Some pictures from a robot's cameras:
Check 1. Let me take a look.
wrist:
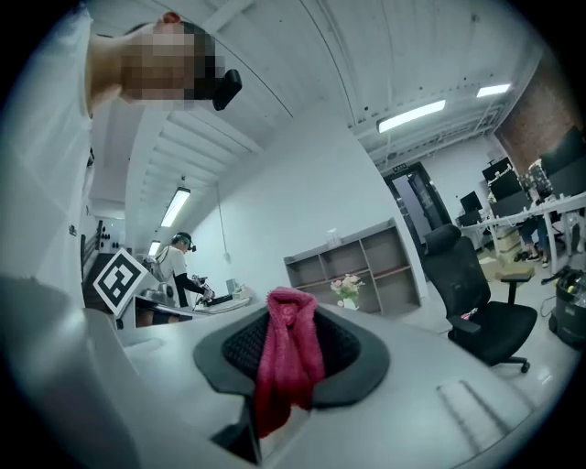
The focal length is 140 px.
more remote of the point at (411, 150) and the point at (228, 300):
The point at (411, 150)
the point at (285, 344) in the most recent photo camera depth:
9 centimeters
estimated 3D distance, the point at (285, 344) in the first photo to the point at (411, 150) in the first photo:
430 centimeters
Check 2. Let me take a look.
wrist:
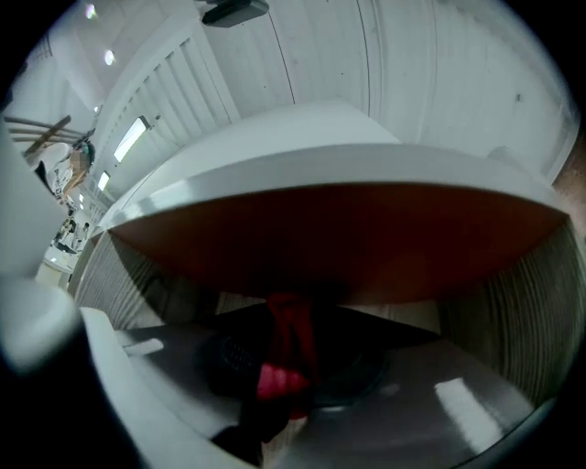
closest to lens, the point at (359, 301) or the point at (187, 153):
The point at (359, 301)
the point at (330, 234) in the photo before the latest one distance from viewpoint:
107 centimeters
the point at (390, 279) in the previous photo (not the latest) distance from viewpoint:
85 centimeters
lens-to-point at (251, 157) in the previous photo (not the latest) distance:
172 centimeters
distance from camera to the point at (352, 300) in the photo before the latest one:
80 centimeters
